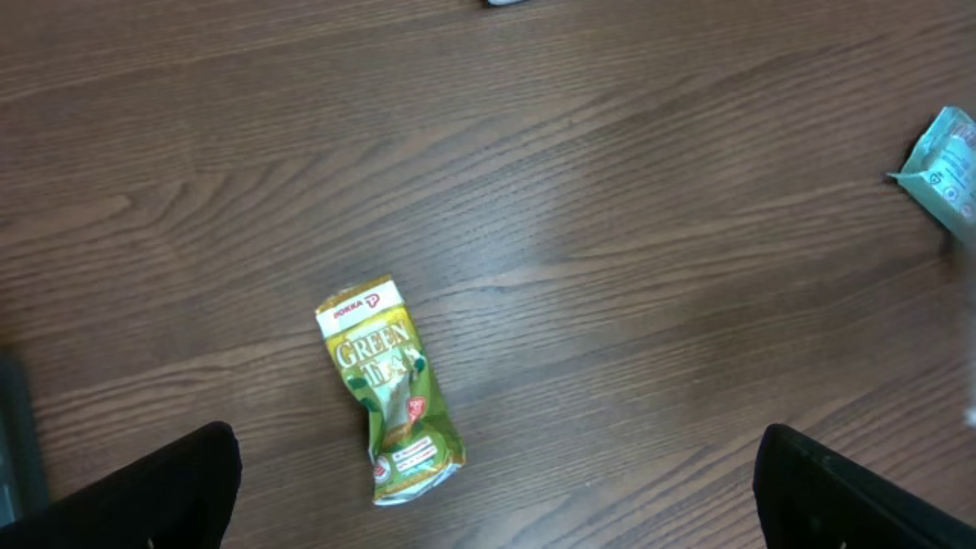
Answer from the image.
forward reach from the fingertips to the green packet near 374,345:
181 millimetres
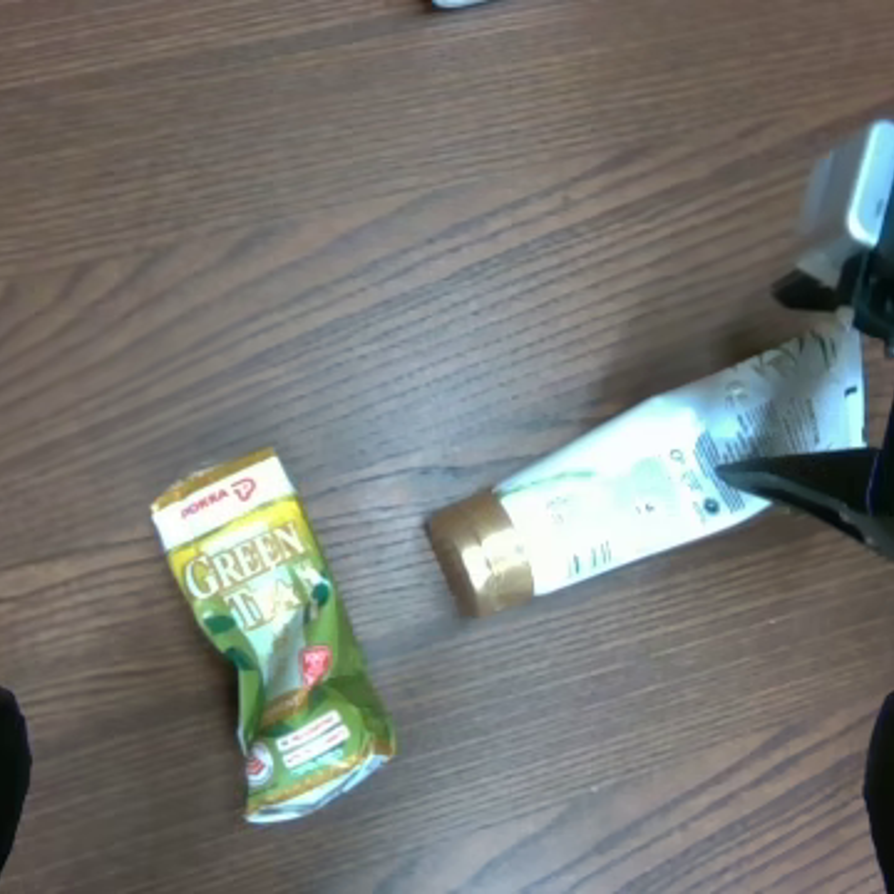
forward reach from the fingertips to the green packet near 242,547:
184 millimetres
